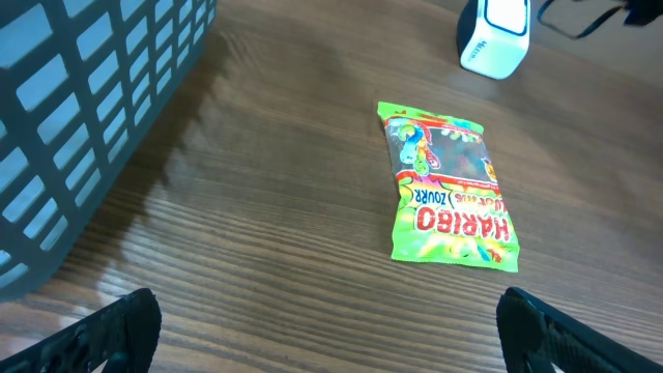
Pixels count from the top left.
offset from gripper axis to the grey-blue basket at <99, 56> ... left by 12.0 cm / up by 5.7 cm
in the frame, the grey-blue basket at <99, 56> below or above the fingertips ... above
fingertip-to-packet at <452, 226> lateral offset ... right by 11.3 cm
